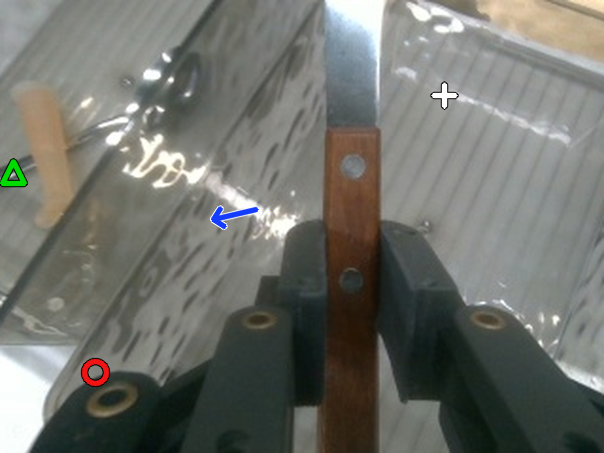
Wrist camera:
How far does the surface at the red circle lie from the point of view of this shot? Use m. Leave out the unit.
0.129
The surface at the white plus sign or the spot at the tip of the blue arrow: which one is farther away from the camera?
surface at the white plus sign
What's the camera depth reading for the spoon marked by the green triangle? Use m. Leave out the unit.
0.226
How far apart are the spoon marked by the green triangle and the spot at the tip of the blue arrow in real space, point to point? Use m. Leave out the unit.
0.130
